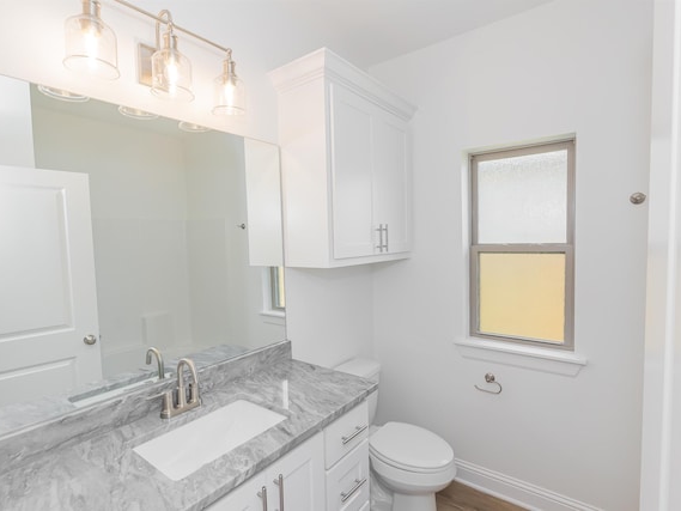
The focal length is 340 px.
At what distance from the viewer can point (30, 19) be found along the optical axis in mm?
1032

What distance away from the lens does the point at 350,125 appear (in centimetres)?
169

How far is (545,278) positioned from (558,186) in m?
0.52

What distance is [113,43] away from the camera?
1.11 metres

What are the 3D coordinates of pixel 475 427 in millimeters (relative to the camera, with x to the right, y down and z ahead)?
(824, 1047, 2023)

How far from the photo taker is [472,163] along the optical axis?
2.07m

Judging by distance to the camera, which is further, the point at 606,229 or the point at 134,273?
the point at 606,229

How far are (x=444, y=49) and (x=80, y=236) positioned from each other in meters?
2.10

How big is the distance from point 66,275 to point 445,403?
6.76 feet

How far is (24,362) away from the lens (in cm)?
105

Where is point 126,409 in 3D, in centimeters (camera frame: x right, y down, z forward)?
(-76, 55, 121)

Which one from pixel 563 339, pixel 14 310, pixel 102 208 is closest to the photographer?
pixel 14 310

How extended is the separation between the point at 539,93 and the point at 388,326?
164cm

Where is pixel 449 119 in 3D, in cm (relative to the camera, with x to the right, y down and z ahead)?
(66, -83, 202)

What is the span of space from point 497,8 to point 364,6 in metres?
0.69

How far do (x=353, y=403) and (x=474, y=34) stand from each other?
2075mm

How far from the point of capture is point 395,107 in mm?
1984

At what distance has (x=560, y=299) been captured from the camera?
1836 mm

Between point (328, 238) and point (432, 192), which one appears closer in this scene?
point (328, 238)

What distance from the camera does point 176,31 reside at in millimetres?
1365

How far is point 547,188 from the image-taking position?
1848mm

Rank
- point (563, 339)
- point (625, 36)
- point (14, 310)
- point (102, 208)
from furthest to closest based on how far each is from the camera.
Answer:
point (563, 339)
point (625, 36)
point (102, 208)
point (14, 310)

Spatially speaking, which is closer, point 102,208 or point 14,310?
point 14,310
